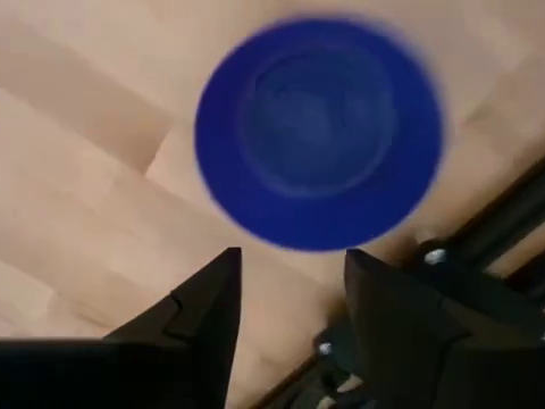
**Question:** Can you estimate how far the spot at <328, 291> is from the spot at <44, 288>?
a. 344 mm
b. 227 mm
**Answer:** b. 227 mm

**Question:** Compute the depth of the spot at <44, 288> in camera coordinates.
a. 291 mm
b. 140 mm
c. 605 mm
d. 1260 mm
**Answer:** a. 291 mm

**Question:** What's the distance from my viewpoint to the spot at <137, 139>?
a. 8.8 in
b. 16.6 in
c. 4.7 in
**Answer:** a. 8.8 in

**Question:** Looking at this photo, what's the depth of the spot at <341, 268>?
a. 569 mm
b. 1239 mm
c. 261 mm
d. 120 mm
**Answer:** c. 261 mm

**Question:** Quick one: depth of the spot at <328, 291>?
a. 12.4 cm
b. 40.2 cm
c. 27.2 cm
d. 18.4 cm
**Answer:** c. 27.2 cm

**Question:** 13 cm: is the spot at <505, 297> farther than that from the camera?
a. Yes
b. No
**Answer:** a. Yes

